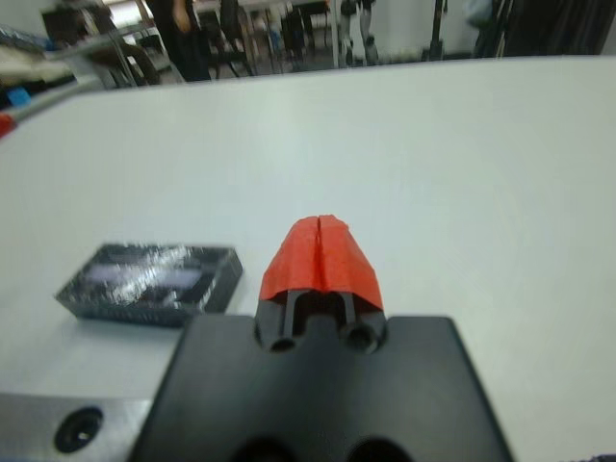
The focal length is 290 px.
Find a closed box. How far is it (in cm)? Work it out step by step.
Location: (149, 279)
Endpoints: (67, 283), (235, 287)
Size in the image = sqrt((235 - 67)^2 + (287 - 283)^2) = 168 px
Real size ≈ 11.3 cm
Depth = focal length * real size / size in the image = 290 * 11.3 / 168 = 19.5 cm
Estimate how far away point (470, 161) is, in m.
0.277
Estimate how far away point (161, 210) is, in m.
0.284
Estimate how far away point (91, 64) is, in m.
2.412
